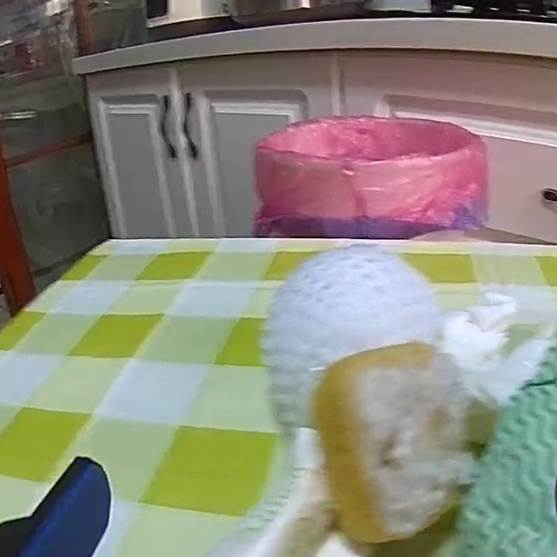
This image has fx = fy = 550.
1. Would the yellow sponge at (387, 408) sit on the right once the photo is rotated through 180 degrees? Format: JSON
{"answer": "no"}
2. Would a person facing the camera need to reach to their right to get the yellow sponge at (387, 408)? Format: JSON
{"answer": "no"}
